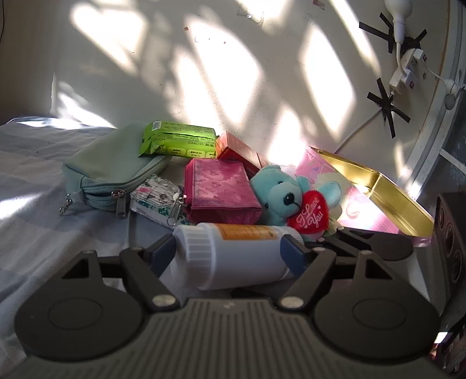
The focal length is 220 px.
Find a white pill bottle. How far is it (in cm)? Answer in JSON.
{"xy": [233, 256], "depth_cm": 13.1}
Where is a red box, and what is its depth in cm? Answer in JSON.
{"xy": [239, 152], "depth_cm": 28.3}
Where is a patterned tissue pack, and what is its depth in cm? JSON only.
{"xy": [157, 198], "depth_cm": 21.0}
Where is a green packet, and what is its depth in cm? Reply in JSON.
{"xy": [177, 140], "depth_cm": 29.9}
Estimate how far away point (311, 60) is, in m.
0.38
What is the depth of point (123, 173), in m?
0.22
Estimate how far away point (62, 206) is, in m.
0.18
